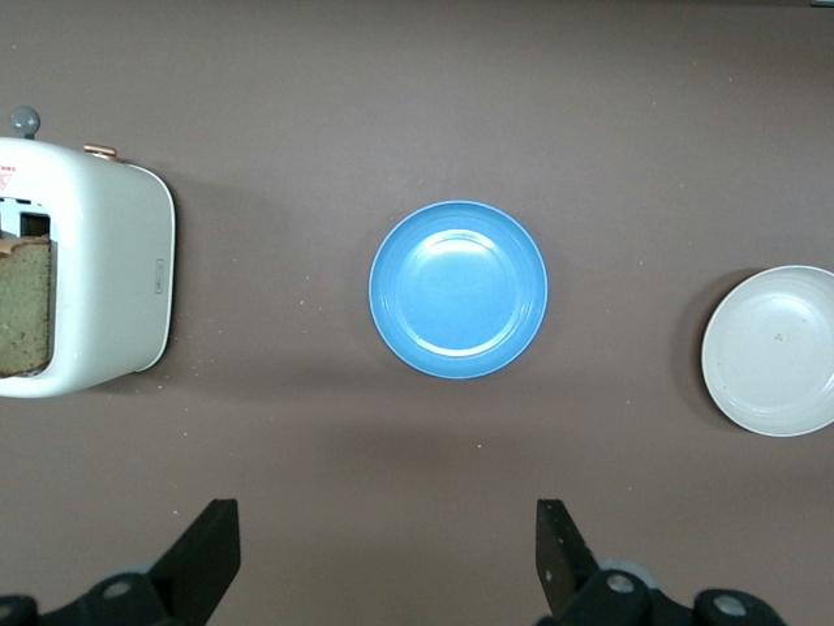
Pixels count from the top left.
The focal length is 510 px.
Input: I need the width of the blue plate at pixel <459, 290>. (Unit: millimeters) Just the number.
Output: 199
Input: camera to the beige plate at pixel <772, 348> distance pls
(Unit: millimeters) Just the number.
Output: 586
